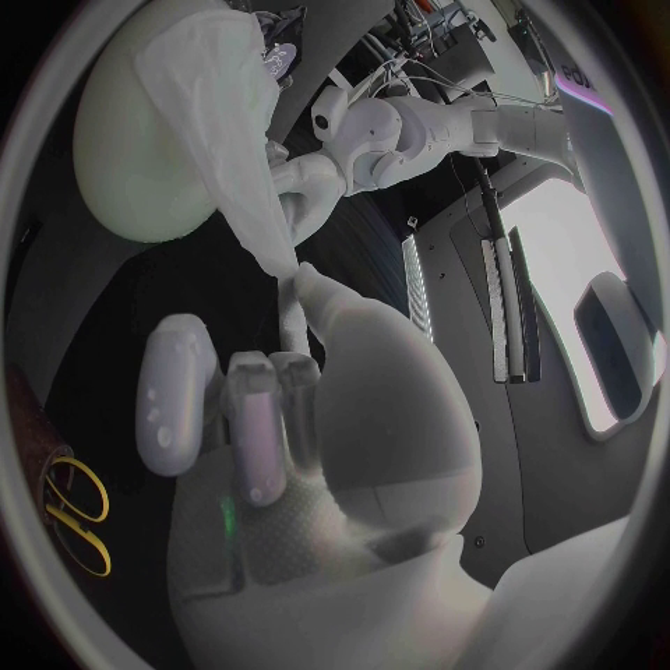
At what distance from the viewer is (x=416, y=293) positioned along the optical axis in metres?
2.02

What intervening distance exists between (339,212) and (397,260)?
109.6 centimetres

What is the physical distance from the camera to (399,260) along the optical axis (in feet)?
7.51

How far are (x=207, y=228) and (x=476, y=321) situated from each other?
1852mm

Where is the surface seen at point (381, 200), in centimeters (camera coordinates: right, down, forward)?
(72.5, -150.4, 231.5)

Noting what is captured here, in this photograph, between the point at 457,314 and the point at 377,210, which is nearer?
the point at 457,314

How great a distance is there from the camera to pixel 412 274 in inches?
86.98

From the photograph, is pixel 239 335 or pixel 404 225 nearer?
pixel 239 335

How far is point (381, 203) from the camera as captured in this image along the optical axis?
233.6 cm

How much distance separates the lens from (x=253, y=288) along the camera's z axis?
2.284 ft

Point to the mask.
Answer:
(231, 155)

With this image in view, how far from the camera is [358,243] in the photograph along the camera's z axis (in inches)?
57.78

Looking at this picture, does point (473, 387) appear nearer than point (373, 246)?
Yes

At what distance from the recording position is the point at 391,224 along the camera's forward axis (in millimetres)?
2525

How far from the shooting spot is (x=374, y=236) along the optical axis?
5.963 ft

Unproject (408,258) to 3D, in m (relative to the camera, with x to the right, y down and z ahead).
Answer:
(1.087, -0.843, 2.396)

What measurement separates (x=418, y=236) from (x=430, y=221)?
27.4cm

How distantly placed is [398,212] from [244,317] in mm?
2621
